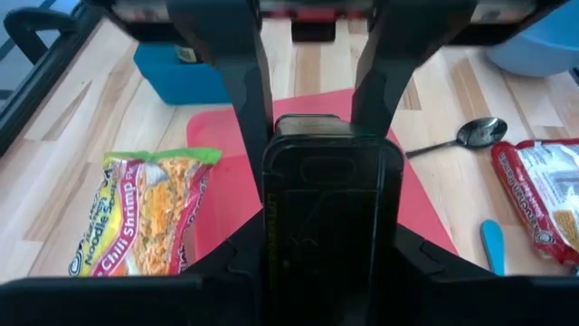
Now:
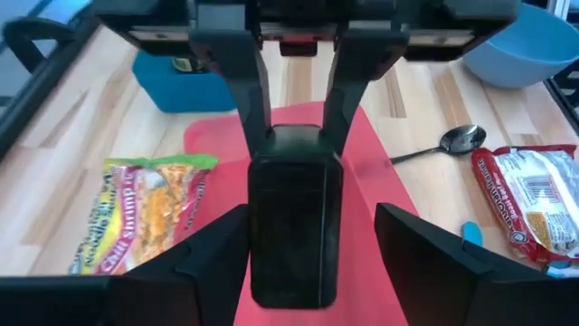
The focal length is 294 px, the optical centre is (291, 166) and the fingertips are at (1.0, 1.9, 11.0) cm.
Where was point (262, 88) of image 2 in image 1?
[261, 70]
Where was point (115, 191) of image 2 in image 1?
[115, 186]
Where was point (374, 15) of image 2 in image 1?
out of view
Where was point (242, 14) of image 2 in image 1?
out of view
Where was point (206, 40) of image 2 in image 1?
[188, 9]
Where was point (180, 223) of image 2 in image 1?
[182, 220]
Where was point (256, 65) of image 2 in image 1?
[253, 43]
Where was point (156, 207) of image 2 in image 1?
[157, 203]
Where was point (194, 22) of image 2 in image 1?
out of view
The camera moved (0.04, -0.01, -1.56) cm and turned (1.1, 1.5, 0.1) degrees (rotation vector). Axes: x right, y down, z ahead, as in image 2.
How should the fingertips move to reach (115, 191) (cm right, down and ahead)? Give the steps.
Match in image 1: (115, 186)
Lens distortion: small
With the camera's turn undone = (115, 186) rotated by (-1.1, -1.5, -0.1) degrees = (104, 192)
Parallax in x = 104 − 115 = -11 px
Pixels from centre = 104 − 291 = -187 px
Depth = (focal length × move right − pixels from centre × move ahead) ÷ parallax = (294 × 0.04 − (-187) × (-1.56)) ÷ (-11) = (11.76 − 291.72) ÷ (-11) = -279.96 ÷ (-11) = 25.5 cm
Right of the camera = (x − centre x) × depth ÷ focal length = (115 − 291) × 25.5 ÷ 294 = -15.3 cm
Down from the camera = (y − centre y) × depth ÷ focal length = (191 − 166) × 25.5 ÷ 294 = 2.2 cm
Offset = (right, down, depth) − fingertips = (-15.3, 2.2, 25.5) − (1.0, 1.9, 11.0) = (-16.3, 0.3, 14.5) cm
If I closed now, would that point be between the fingertips? no
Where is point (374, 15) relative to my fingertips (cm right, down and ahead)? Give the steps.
Match in image 1: out of view, so can't triangulate
Estimated depth ≈ 13.2 cm
Right of the camera = (x − centre x) × depth ÷ focal length = (374 − 291) × 13.2 ÷ 294 = 3.7 cm
Down from the camera = (y − centre y) × depth ÷ focal length = (15 − 166) × 13.2 ÷ 294 = -6.8 cm
Offset = (right, down, depth) − fingertips = (3.7, -6.8, 13.2) − (1.0, 1.9, 11.0) = (2.7, -8.7, 2.2) cm
If I closed now, would that point be between the fingertips? no
